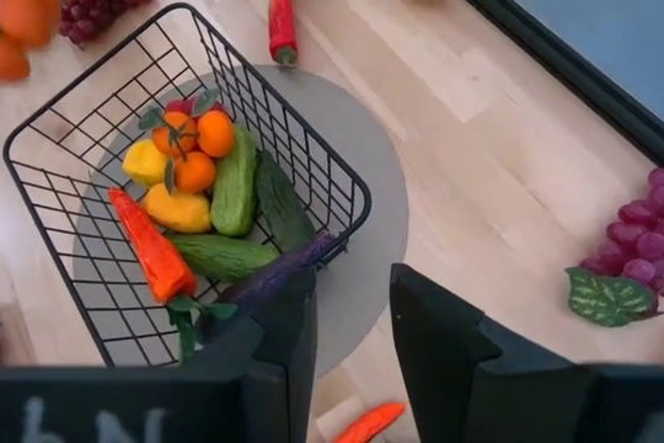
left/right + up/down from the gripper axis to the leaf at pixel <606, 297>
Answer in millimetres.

Right: 224 millimetres, then down: 109 millimetres

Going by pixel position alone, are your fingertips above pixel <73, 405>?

Yes

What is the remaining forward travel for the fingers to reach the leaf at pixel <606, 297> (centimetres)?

17.3 centimetres

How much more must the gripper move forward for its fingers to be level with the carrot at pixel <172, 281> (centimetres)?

20.7 centimetres

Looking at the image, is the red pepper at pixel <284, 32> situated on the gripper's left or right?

Left

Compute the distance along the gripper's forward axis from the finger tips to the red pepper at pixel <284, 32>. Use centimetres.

40.1 centimetres

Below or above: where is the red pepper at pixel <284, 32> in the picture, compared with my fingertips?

Above

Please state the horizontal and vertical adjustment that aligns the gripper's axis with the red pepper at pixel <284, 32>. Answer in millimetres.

Left: 37 millimetres, then up: 97 millimetres

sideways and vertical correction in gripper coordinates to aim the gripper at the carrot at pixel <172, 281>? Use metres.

Left: 0.127 metres, then down: 0.114 metres

